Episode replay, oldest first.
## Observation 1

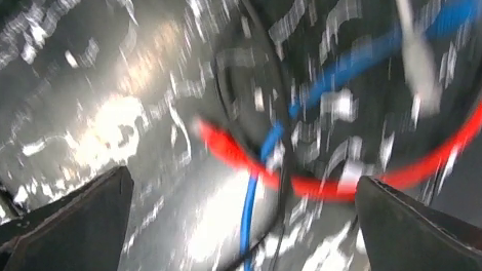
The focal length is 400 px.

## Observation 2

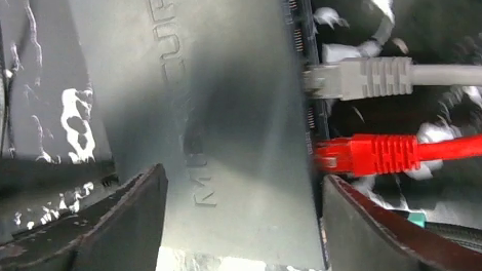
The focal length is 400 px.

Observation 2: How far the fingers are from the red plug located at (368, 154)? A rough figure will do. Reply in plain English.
Measured from the fingertips, the red plug located at (368, 154) is 0.05 meters away.
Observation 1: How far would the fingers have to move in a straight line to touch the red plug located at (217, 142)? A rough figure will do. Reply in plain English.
From the end effector fingertips to the red plug located at (217, 142) it is 0.12 meters.
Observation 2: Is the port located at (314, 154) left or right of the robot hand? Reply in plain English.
The side of the gripper that the port located at (314, 154) is on is the right.
